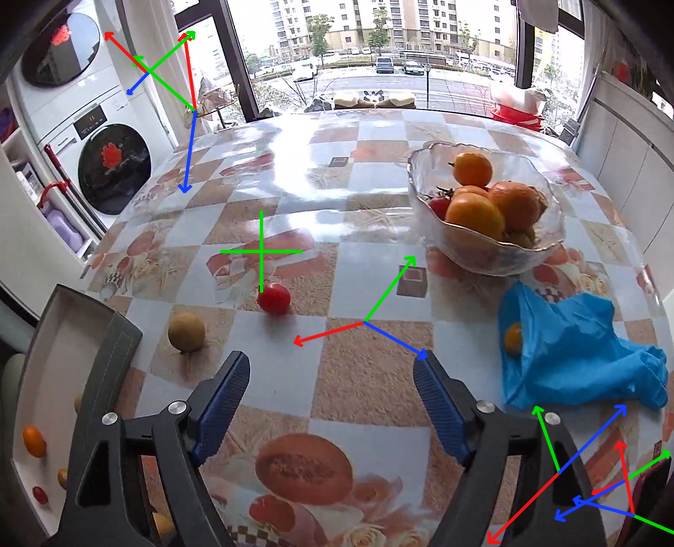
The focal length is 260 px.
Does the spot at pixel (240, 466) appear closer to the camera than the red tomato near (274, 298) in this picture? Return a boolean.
True

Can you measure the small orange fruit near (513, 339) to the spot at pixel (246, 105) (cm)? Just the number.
177.1

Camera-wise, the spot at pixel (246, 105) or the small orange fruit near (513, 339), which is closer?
small orange fruit near (513, 339)

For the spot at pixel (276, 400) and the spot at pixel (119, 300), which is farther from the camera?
spot at pixel (119, 300)

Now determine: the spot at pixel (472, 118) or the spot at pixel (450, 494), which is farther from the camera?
spot at pixel (472, 118)

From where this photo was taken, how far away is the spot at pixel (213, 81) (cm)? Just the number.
94.5

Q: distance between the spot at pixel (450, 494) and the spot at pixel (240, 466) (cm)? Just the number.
11.7

